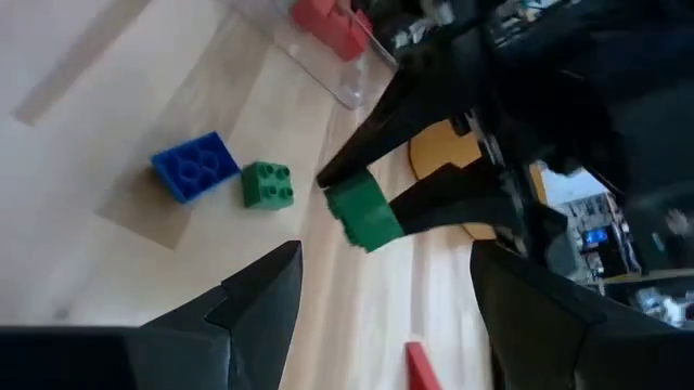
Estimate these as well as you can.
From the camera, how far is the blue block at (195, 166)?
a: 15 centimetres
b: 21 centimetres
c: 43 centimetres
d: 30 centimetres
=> b
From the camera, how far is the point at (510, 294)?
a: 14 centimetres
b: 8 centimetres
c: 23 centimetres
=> b
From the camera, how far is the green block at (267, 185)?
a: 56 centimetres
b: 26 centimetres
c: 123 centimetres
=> b
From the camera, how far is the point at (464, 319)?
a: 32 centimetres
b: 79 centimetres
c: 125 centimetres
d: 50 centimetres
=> d
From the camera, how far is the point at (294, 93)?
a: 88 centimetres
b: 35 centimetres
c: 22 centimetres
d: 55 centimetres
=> b
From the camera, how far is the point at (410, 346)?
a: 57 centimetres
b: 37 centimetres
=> b
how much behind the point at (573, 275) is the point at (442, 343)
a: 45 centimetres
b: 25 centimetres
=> b
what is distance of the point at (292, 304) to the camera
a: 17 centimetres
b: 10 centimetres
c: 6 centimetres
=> b
